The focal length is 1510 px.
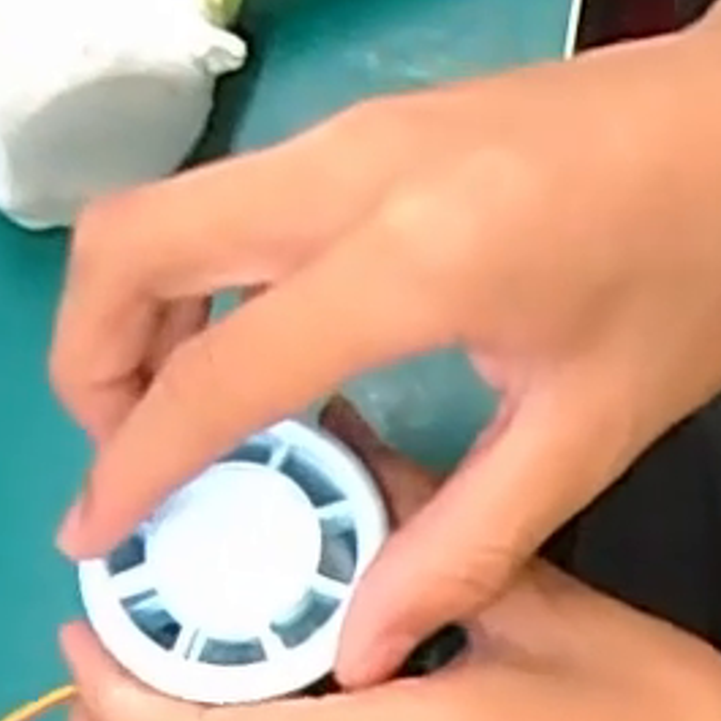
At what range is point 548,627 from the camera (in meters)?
0.282

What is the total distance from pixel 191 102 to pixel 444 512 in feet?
0.444

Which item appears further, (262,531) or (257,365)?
(262,531)

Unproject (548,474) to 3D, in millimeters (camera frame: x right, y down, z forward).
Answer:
(32, 20, 259)

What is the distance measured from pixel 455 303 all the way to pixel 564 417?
3.0 centimetres

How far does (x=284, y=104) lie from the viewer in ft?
1.311

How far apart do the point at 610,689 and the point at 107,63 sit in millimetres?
174

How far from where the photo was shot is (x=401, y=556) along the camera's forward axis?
0.266 metres

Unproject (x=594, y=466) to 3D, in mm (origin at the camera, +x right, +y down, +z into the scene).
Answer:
(41, 18, 263)

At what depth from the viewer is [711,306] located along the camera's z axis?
0.256 meters

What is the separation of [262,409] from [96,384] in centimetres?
4.0

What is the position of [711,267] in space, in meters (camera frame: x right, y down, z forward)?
(0.059, -0.015, 0.253)

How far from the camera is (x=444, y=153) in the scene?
0.247m

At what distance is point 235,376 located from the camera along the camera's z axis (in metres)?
0.253

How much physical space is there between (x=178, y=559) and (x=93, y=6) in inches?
5.24

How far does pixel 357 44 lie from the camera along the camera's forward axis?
405 millimetres

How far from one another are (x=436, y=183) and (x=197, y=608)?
0.307 feet

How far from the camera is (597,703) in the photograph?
0.263 meters

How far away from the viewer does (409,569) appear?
0.264m
